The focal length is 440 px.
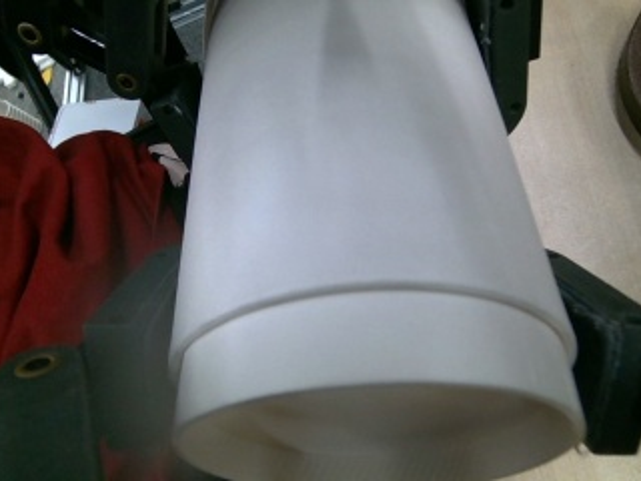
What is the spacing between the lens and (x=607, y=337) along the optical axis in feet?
0.217

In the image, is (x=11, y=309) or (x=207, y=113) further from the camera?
(x=11, y=309)

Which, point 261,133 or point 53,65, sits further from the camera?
point 53,65

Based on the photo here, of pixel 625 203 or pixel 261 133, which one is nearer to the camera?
pixel 261 133

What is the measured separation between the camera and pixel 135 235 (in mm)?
262

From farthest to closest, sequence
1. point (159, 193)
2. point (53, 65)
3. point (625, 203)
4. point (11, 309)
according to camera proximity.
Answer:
1. point (53, 65)
2. point (159, 193)
3. point (11, 309)
4. point (625, 203)

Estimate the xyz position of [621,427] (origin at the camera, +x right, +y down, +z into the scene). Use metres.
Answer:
(0.048, 0.030, 0.069)

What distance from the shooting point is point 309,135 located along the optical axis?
0.208ft

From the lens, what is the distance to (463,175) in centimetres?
6.4

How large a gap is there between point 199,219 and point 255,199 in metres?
0.012

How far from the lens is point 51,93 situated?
1319 millimetres

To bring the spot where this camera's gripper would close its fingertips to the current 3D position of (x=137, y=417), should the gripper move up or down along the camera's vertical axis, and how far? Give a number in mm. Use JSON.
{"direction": "down", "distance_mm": 21}

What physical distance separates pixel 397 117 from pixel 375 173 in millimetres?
11

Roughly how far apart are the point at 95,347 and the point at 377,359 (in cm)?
4.4

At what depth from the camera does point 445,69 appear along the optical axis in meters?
0.072

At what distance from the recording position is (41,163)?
26.7 centimetres

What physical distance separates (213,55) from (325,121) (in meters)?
0.035

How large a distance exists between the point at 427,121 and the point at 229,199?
0.105 feet

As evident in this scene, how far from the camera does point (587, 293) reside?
0.075m

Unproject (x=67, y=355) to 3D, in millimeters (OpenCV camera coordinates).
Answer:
(-38, 17, 64)

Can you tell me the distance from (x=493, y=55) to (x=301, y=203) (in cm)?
6.9

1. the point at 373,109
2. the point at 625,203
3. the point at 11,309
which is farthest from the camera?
the point at 11,309

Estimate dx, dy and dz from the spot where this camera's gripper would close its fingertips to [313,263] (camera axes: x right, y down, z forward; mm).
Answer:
(-7, -3, -58)

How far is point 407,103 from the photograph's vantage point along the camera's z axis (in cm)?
6.6

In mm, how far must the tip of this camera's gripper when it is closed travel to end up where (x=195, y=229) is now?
51

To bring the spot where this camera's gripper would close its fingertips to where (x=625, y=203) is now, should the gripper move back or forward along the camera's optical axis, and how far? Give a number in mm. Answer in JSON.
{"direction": "forward", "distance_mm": 47}

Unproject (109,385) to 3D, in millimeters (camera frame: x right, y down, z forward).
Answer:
(-32, 22, 65)
